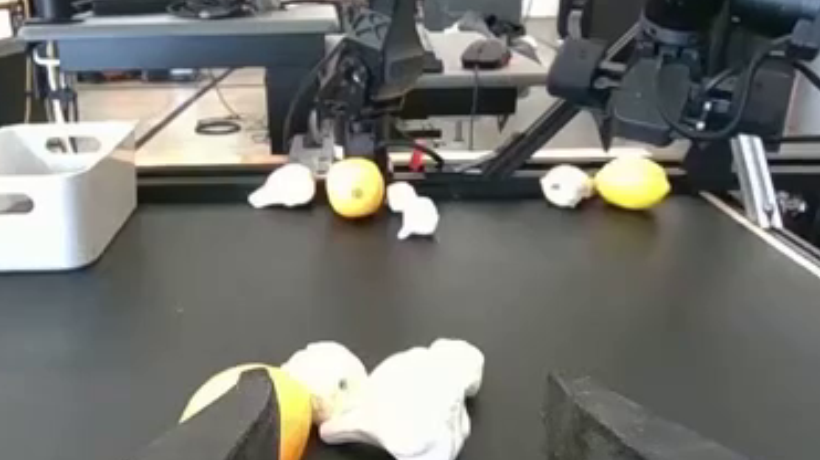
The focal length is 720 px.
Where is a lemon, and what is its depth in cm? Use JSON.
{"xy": [631, 182], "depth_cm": 69.0}
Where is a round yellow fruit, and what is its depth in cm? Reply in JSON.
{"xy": [354, 178], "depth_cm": 67.7}
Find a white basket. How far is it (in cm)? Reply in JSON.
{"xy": [29, 215], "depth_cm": 58.1}
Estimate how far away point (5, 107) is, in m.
2.976
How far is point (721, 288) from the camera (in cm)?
53.8
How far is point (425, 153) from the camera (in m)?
0.789
